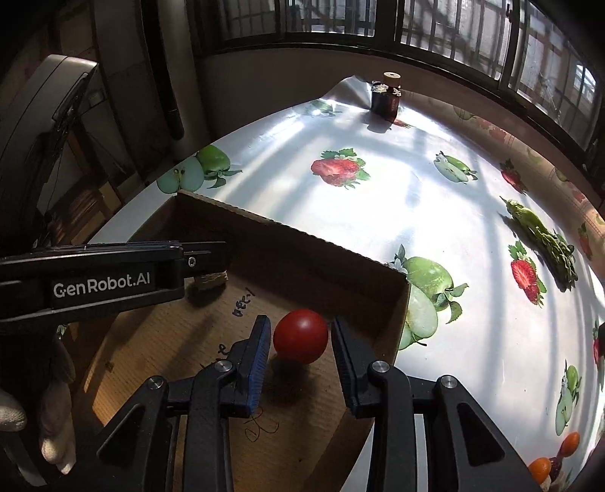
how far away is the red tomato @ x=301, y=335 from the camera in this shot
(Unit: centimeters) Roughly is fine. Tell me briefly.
Somewhere near 12cm.

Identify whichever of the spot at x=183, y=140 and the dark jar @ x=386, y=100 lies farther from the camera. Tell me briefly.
I'd go with the spot at x=183, y=140.

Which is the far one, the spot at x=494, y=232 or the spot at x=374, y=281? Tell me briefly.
Looks like the spot at x=494, y=232.

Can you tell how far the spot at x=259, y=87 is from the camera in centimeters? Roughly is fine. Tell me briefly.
Around 116cm.

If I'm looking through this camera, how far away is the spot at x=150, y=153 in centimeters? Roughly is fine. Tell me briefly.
Depth: 148cm.

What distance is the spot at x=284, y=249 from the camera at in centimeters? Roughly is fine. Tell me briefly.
I'd estimate 17cm.

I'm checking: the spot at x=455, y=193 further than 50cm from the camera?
No

